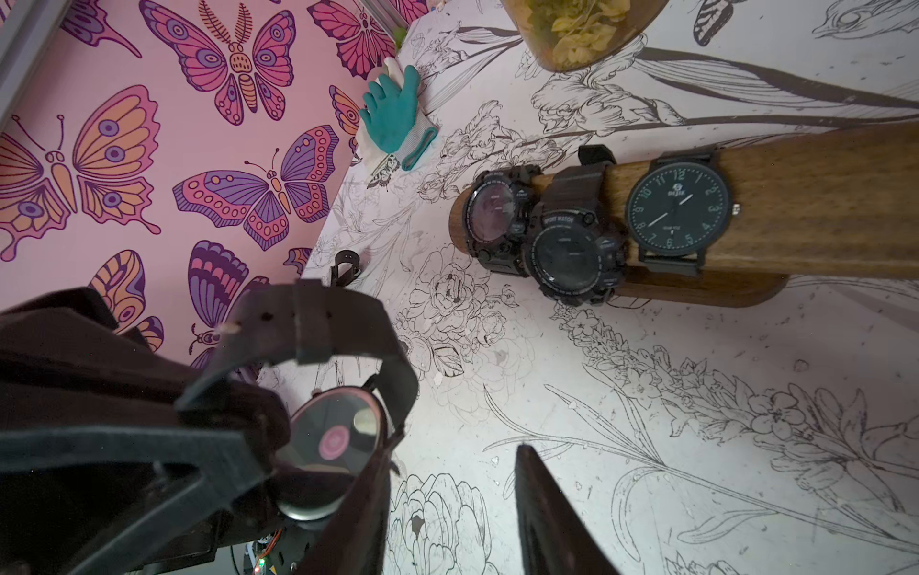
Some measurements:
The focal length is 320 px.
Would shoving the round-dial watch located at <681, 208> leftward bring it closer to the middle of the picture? Yes
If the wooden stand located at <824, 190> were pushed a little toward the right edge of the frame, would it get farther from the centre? Yes
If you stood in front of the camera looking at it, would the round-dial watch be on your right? No
